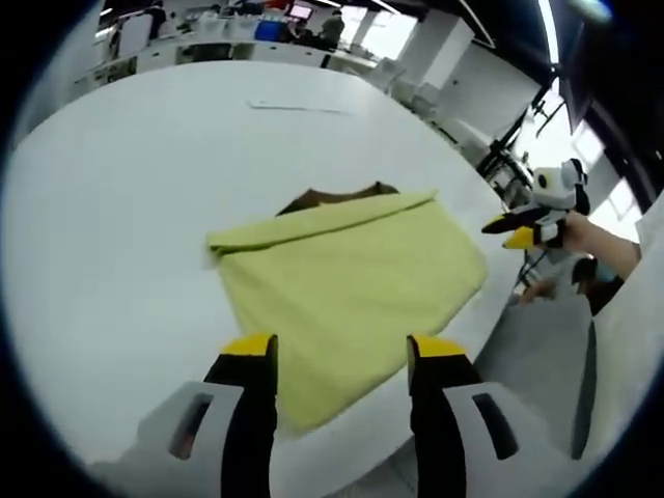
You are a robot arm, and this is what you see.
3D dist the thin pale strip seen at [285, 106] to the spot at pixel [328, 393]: 51.9 cm
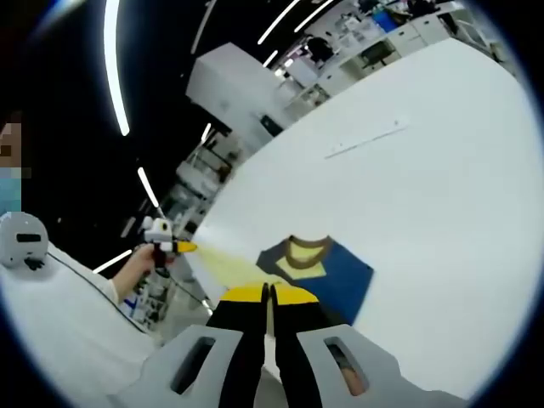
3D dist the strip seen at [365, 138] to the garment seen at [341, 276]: 37.4 cm
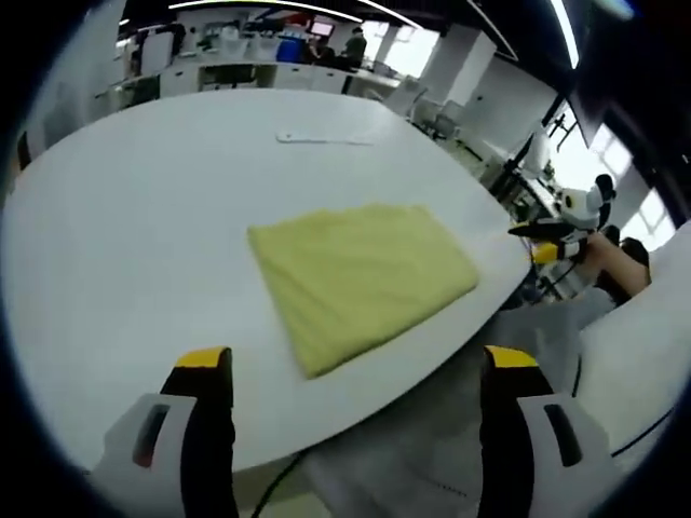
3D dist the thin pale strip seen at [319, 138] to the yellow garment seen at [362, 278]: 44.7 cm
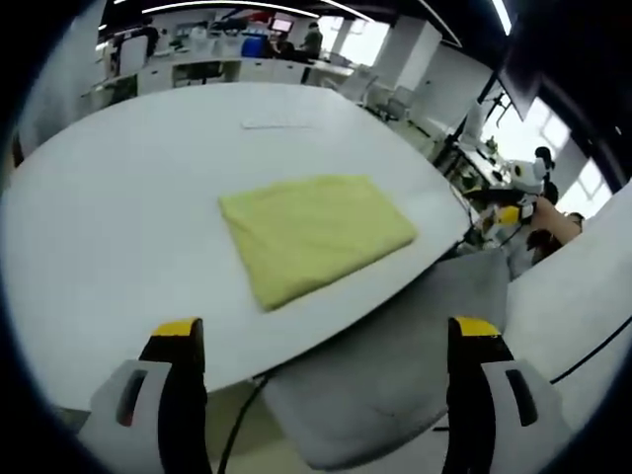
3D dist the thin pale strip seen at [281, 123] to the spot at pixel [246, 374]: 67.0 cm
